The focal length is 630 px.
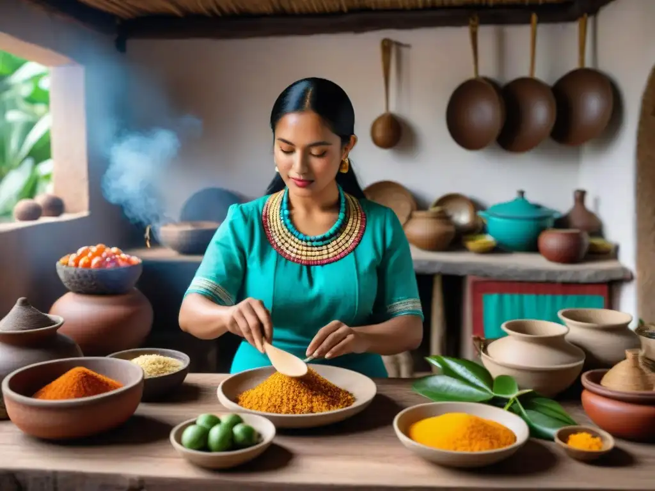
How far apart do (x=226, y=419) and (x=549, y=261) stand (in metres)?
2.41

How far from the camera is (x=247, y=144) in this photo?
3.67 meters

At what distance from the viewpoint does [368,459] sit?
3.52 feet

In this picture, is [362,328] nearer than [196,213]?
Yes

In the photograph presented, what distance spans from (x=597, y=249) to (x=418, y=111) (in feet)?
4.04

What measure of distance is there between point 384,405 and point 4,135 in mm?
4179

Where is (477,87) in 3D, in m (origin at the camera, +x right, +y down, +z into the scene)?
(0.81, -0.86, 3.41)

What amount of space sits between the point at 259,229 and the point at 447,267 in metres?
1.60

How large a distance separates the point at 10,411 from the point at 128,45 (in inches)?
119

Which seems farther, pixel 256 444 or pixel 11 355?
pixel 11 355

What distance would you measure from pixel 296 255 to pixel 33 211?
179 centimetres

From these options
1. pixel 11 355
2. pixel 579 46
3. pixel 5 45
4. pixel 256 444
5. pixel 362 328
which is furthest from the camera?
pixel 579 46

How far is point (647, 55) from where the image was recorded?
276 centimetres

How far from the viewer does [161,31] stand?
11.9 feet

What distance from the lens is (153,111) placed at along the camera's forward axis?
371cm

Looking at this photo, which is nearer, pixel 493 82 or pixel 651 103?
pixel 651 103

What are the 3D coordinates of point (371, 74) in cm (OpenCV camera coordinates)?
(25, -97, 357)

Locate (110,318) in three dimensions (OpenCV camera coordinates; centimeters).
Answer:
(-90, 30, 259)

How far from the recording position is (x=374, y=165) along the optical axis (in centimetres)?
363

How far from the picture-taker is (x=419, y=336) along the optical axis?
167 cm

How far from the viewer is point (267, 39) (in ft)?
11.8

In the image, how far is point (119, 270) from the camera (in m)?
2.63

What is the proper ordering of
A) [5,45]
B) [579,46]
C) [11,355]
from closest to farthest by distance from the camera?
[11,355], [5,45], [579,46]
